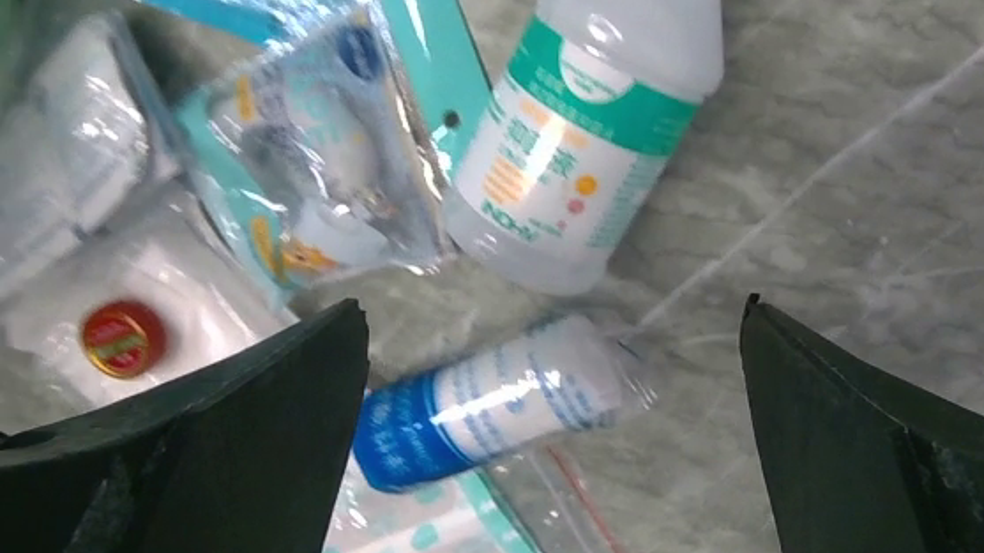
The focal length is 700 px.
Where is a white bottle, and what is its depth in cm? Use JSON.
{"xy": [619, 60], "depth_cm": 14.2}
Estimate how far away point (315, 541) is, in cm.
12.0
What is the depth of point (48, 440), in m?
0.074
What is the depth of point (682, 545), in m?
0.230
